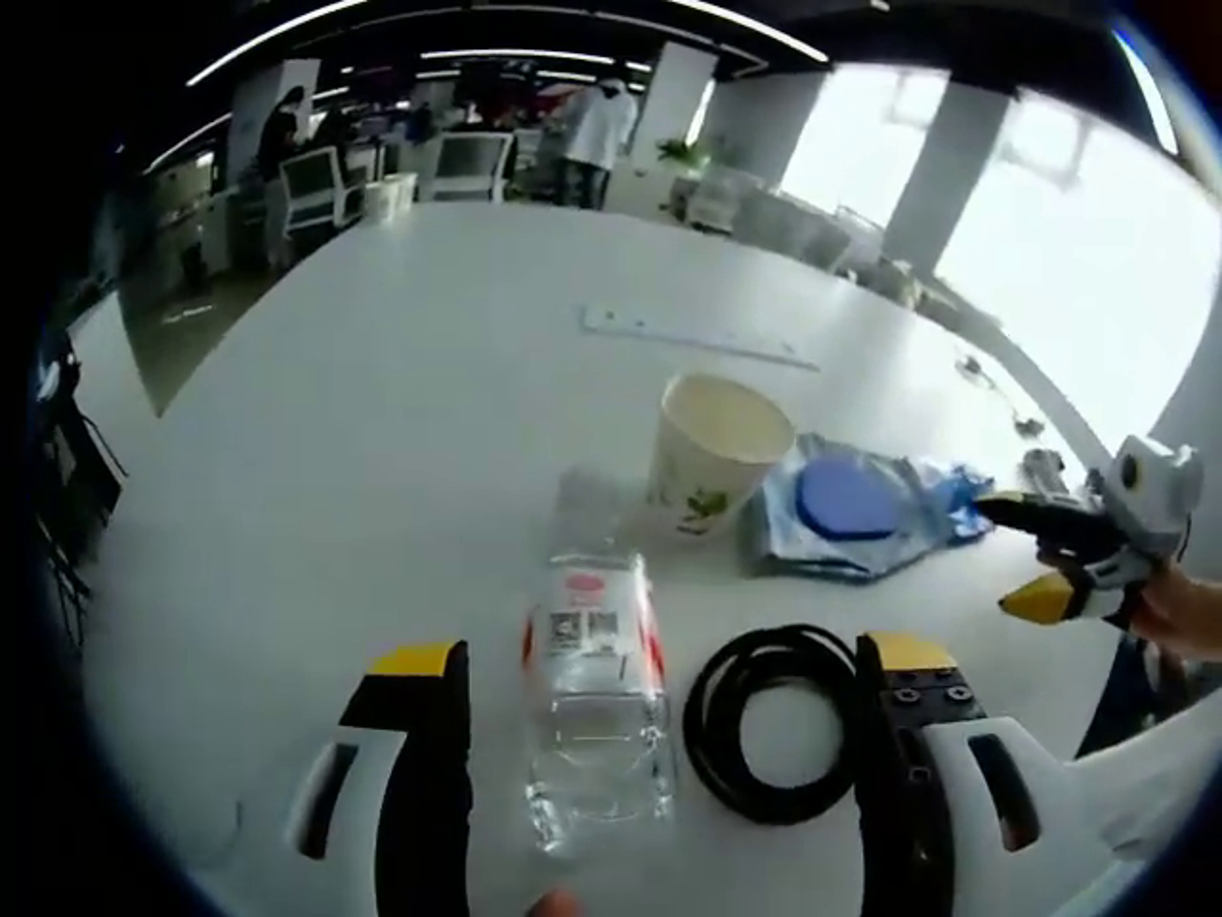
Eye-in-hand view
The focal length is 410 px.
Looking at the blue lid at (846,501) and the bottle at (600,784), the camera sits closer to the bottle.
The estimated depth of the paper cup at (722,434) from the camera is 22.9 centimeters.
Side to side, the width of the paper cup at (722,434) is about 5.5 centimeters.
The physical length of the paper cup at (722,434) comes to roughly 9.0 centimeters.
